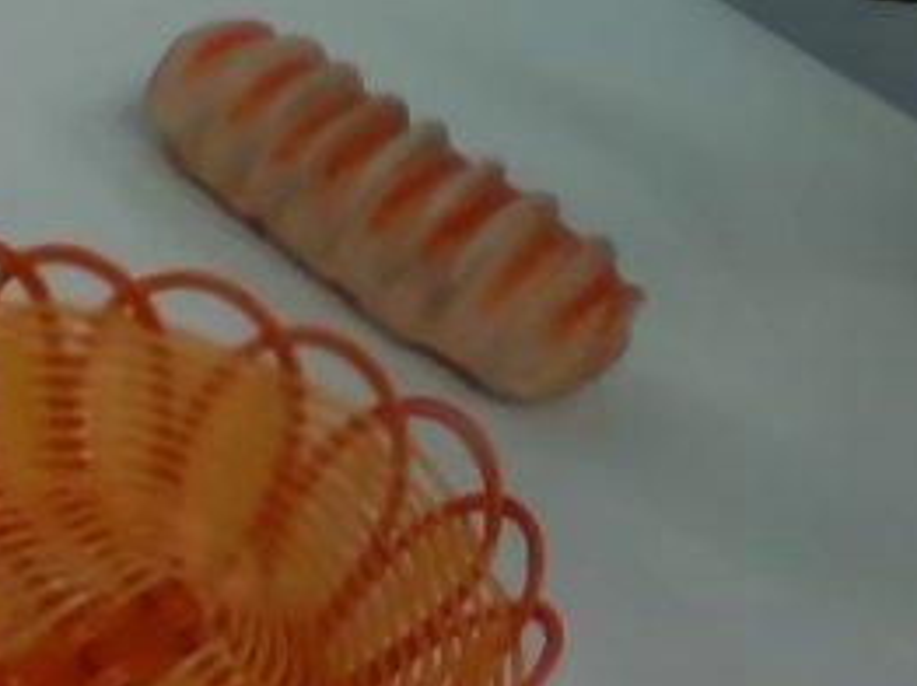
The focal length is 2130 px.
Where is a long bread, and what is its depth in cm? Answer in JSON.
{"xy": [393, 204], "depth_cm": 52.7}
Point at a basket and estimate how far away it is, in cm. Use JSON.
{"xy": [57, 617], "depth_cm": 37.0}
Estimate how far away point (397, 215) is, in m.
0.53
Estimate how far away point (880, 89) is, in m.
0.93
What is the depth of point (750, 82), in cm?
82.3
